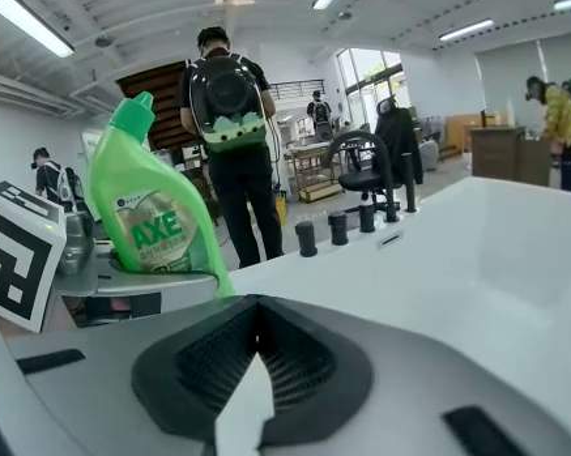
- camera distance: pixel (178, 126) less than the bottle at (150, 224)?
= no
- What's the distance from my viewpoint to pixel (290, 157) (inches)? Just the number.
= 115.0
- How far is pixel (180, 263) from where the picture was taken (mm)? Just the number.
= 155
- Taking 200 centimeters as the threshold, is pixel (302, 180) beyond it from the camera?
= yes
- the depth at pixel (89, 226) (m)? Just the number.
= 0.119
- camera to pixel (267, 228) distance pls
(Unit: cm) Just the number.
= 122.1
